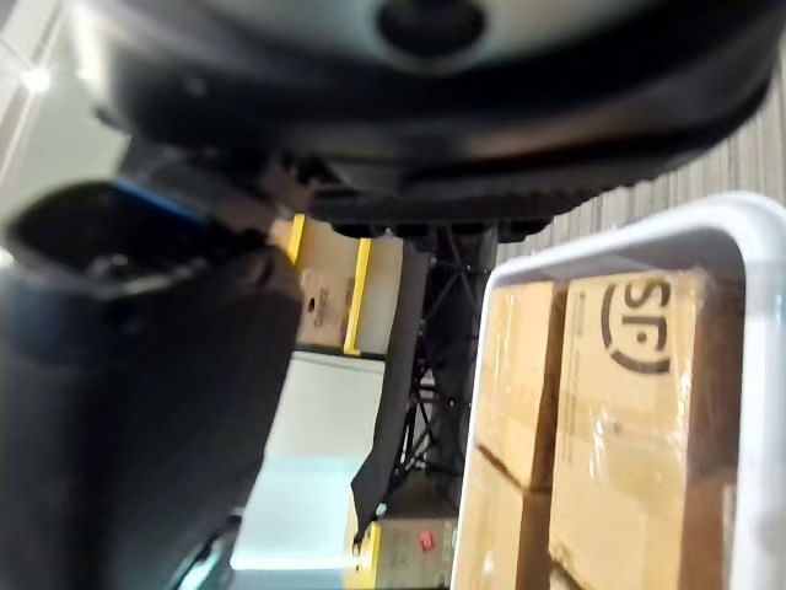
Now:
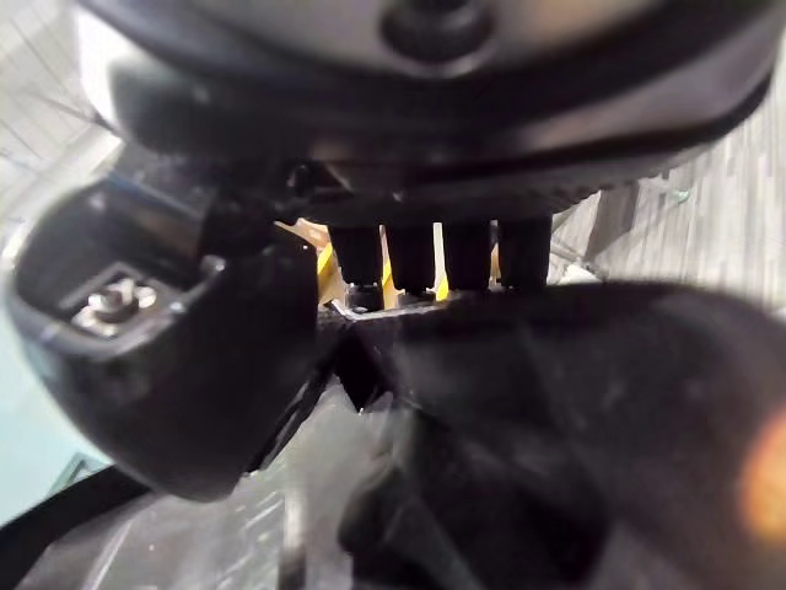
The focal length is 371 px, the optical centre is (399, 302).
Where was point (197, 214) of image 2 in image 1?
moved
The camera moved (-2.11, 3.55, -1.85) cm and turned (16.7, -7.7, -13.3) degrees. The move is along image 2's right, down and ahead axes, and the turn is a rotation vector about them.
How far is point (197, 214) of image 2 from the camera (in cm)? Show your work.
Match in image 1: it moved, so can't triangulate
Depth by eye: about 5.7 cm
